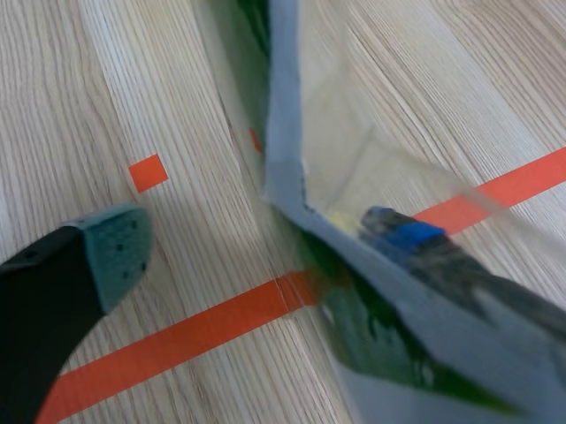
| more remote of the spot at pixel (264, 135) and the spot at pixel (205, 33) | the spot at pixel (205, 33) |
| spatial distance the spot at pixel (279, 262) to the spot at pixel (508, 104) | 0.194 m |
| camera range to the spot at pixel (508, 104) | 0.239 m |
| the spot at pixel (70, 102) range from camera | 0.233 m |
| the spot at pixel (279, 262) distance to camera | 0.199 m |
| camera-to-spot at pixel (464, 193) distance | 0.215 m |
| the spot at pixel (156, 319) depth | 0.187 m |
